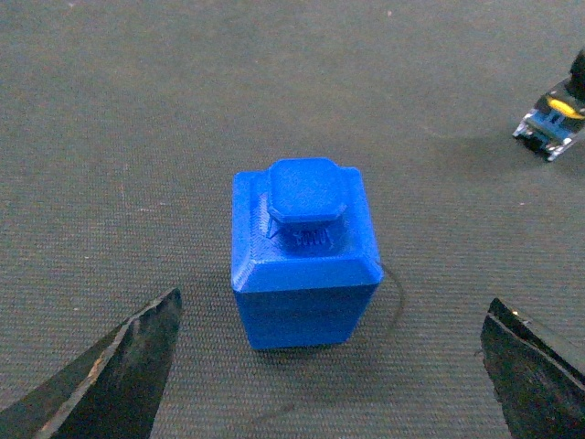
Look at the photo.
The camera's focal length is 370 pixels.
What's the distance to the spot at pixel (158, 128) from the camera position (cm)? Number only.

25.1

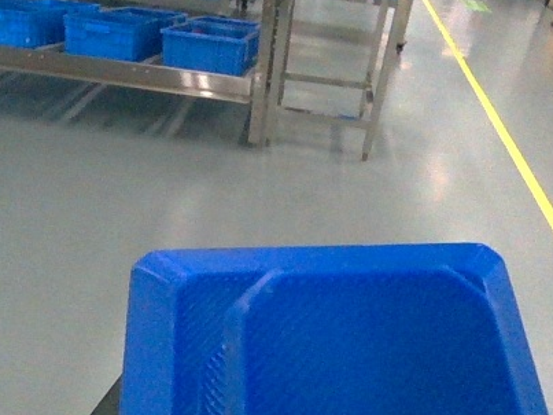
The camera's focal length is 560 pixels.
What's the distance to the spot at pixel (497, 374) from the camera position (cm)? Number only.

6.2

